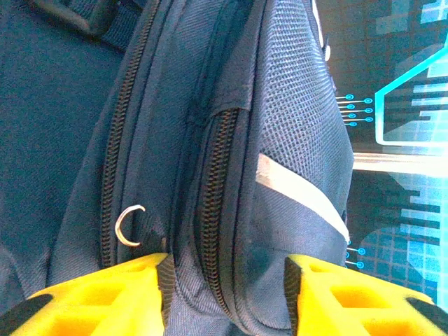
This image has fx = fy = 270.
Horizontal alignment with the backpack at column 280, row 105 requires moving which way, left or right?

right

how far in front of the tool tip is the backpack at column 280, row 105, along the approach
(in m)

approximately 0.027 meters

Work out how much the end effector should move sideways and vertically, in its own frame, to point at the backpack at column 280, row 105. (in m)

0.018 meters to the right; 0.049 meters up

